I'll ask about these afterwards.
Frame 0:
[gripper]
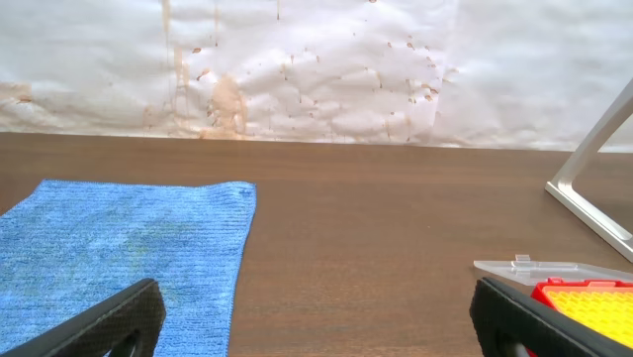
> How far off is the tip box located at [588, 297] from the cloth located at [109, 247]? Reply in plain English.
The cloth located at [109, 247] and the tip box located at [588, 297] sit about 444mm from each other.
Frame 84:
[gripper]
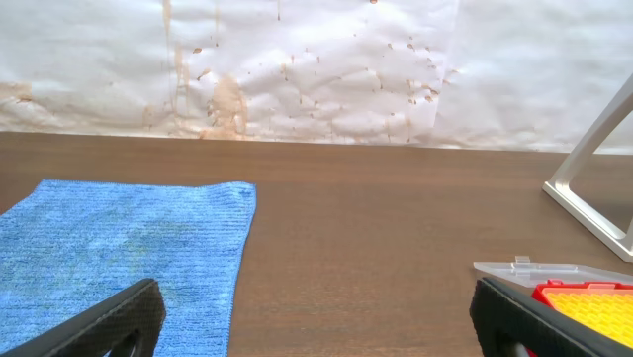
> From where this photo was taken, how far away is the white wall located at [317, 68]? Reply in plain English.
The camera sees the white wall located at [317, 68] at a depth of 568mm.
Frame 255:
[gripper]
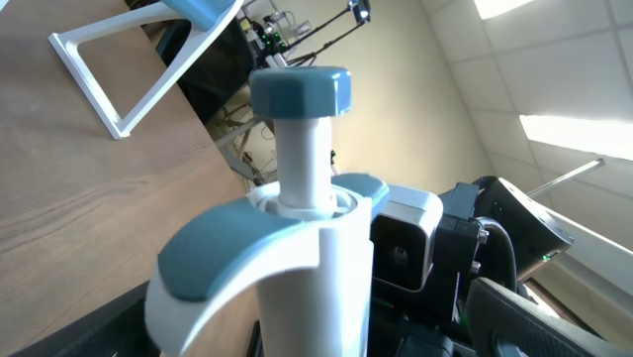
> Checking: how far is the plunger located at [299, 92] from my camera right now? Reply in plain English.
The depth of the plunger located at [299, 92] is 61mm.
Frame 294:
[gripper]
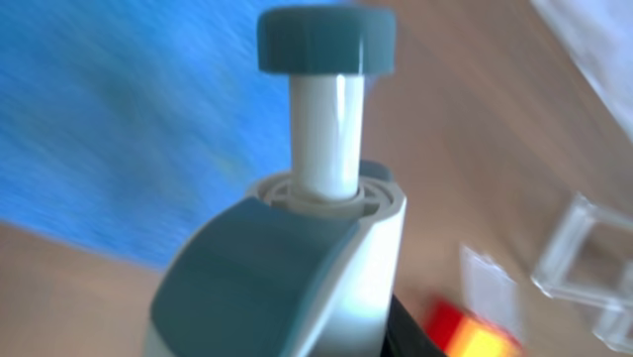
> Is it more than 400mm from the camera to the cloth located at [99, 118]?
no
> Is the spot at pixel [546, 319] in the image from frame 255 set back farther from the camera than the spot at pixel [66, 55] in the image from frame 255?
no
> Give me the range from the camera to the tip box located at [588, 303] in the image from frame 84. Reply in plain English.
Looking through the camera, the tip box located at [588, 303] in the image from frame 84 is about 246mm away.
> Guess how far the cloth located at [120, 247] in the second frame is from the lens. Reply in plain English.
The range from the camera to the cloth located at [120, 247] in the second frame is 342mm.
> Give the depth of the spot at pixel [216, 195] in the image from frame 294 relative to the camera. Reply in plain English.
Looking through the camera, the spot at pixel [216, 195] in the image from frame 294 is about 296mm away.
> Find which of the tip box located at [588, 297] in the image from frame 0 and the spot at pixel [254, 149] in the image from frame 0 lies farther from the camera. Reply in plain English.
Of the tip box located at [588, 297] in the image from frame 0 and the spot at pixel [254, 149] in the image from frame 0, the more remote from the camera is the spot at pixel [254, 149] in the image from frame 0.
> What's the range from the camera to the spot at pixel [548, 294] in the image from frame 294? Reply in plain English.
The distance from the camera to the spot at pixel [548, 294] in the image from frame 294 is 623mm.
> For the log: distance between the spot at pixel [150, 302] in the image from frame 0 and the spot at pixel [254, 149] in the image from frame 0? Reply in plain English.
In the real scene, the spot at pixel [150, 302] in the image from frame 0 and the spot at pixel [254, 149] in the image from frame 0 are separated by 497mm, point to point.
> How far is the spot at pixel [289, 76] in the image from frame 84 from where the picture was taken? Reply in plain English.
The camera sees the spot at pixel [289, 76] in the image from frame 84 at a depth of 572mm.
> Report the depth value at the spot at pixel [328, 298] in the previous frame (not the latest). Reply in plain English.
The camera is separated from the spot at pixel [328, 298] in the previous frame (not the latest) by 74mm.
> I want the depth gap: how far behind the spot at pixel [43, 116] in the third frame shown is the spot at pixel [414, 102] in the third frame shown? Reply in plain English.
Seen from the camera, the spot at pixel [414, 102] in the third frame shown lies further off than the spot at pixel [43, 116] in the third frame shown by about 4052mm.
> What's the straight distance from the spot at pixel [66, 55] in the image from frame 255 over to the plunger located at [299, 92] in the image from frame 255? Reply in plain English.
A straight line from the spot at pixel [66, 55] in the image from frame 255 to the plunger located at [299, 92] in the image from frame 255 would be 566mm long.
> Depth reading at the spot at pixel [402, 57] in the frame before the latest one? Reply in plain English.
The distance between the lens and the spot at pixel [402, 57] in the frame before the latest one is 4270mm.
